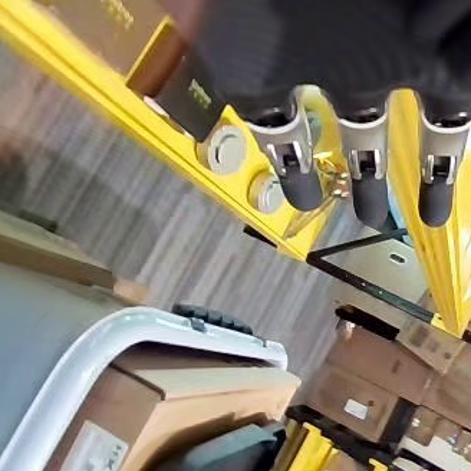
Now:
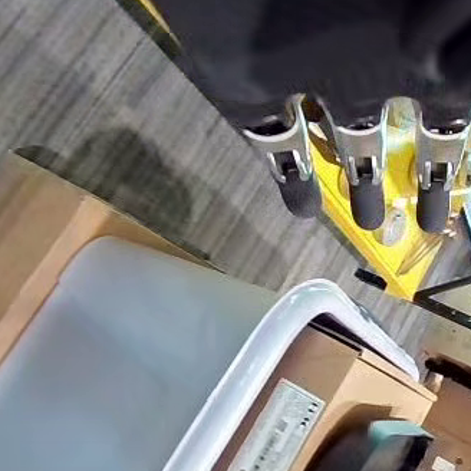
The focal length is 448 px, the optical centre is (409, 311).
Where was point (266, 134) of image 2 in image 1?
on the gripper
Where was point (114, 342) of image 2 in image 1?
out of view
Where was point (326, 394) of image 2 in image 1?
[130, 437]
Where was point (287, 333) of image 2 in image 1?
[84, 382]
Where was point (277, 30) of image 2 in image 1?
on the gripper
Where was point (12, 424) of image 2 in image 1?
out of view
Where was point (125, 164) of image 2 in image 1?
out of view
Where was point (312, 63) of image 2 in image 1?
on the gripper
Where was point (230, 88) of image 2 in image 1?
on the gripper
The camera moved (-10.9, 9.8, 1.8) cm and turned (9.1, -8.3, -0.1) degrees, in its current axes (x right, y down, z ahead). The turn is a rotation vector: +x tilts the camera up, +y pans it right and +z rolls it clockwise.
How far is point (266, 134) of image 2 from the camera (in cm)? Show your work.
Same point in image 1: it moves with the camera, so can't triangulate
Depth by eye ~ 12.9 cm
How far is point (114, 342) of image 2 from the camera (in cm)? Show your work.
Same point in image 1: out of view, so can't triangulate
Depth by eye ~ 44.8 cm
